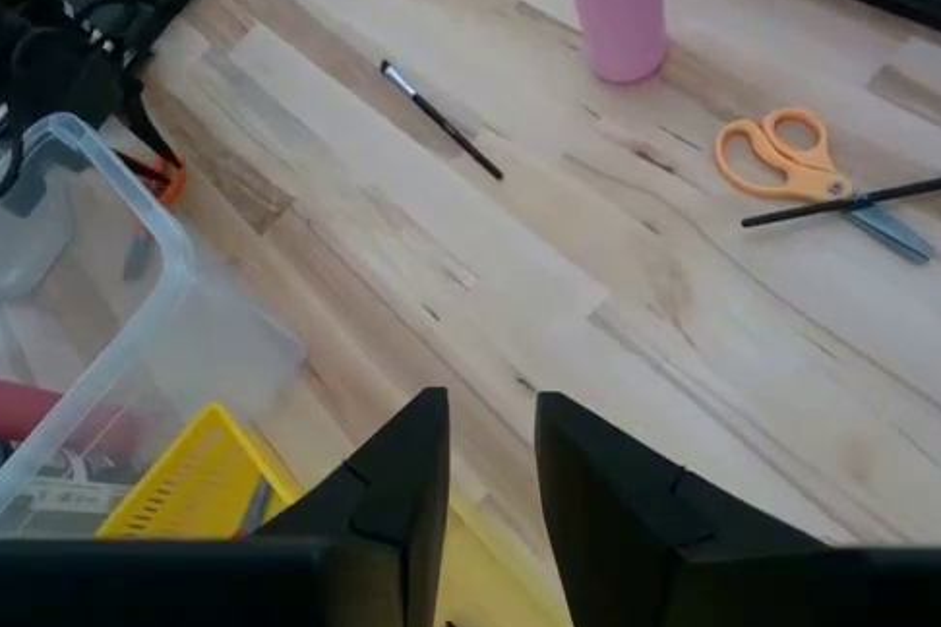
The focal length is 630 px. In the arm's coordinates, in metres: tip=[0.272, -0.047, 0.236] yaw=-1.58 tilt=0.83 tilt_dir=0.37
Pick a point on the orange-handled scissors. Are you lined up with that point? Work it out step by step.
Orange-handled scissors: pixel (814, 180)
Going straight down, the gripper lands at: (635, 515)
Offset right in the picture: about 0.114 m
Offset up in the picture: about 0.171 m
Picture right, in the arm's axes = (cos(yaw), sin(yaw)) = (cos(-1.58), sin(-1.58)) = (-0.009, -1.000)
Picture up, in the arm's axes = (-sin(yaw), cos(yaw)) = (1.000, -0.009)
Move = offset right * picture right + offset up * picture up = 0.114 * (-0.009, -1.000) + 0.171 * (1.000, -0.009) = (0.170, -0.116) m
New position = tip + move = (0.272, -0.047) + (0.170, -0.116) = (0.442, -0.163) m
Distance to move = sqrt(0.170^2 + (-0.116)^2) = 0.206 m
Lined up (within 0.02 m)? 0.206 >= 0.02, so no
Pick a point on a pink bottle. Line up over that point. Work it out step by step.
Pink bottle: pixel (634, 0)
Going straight down, the gripper lands at: (635, 515)
Offset right in the picture: about 0.037 m
Offset up in the picture: about 0.268 m
Picture right, in the arm's axes = (cos(yaw), sin(yaw)) = (cos(-1.58), sin(-1.58)) = (-0.009, -1.000)
Picture up, in the arm's axes = (-sin(yaw), cos(yaw)) = (1.000, -0.009)
Move = offset right * picture right + offset up * picture up = 0.037 * (-0.009, -1.000) + 0.268 * (1.000, -0.009) = (0.268, -0.039) m
New position = tip + move = (0.272, -0.047) + (0.268, -0.039) = (0.540, -0.086) m
Distance to move = sqrt(0.268^2 + (-0.039)^2) = 0.271 m
Lined up before moving (within 0.02 m)? 0.271 >= 0.02, so no
